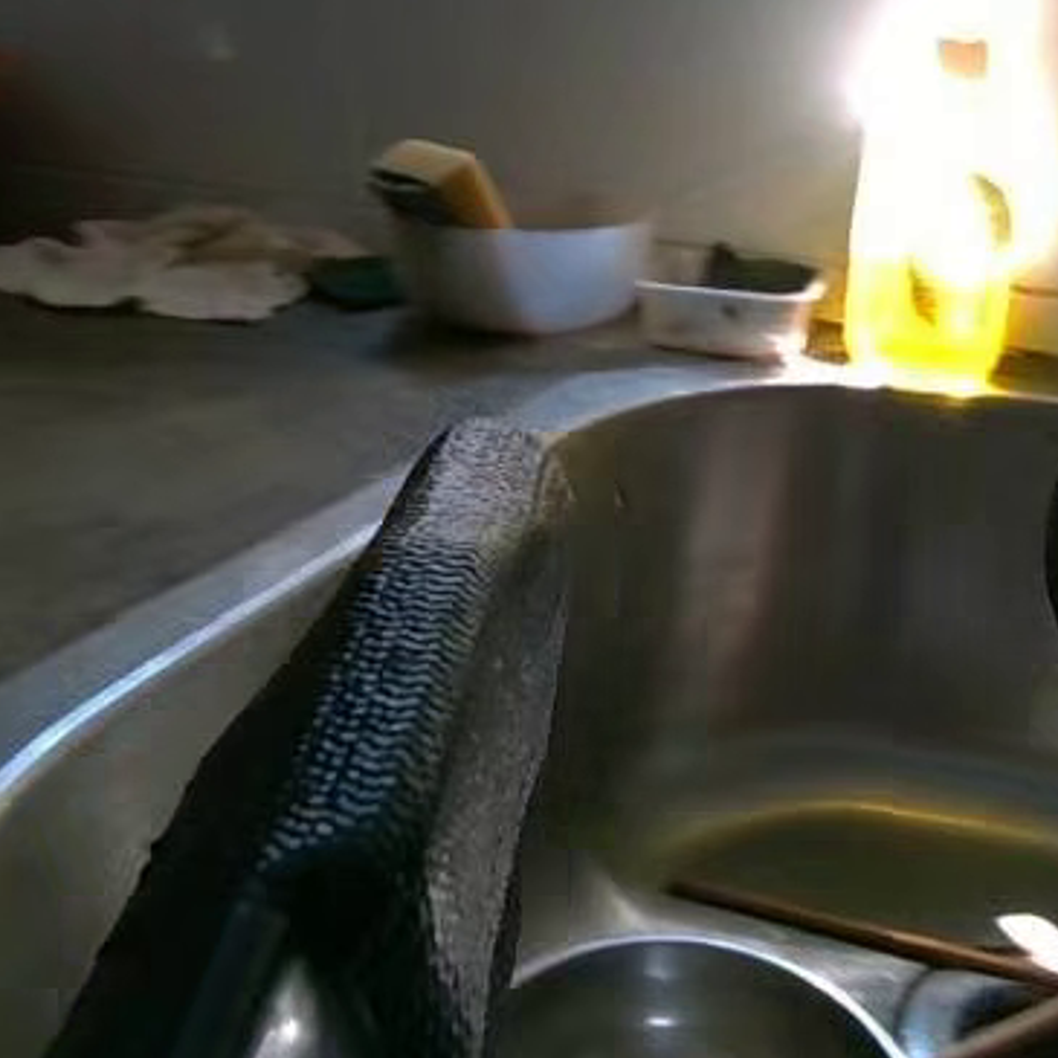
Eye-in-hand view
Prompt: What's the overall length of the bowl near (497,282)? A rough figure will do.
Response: Approximately 11 centimeters.

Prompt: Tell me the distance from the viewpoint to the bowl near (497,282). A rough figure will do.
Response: Approximately 54 centimeters.

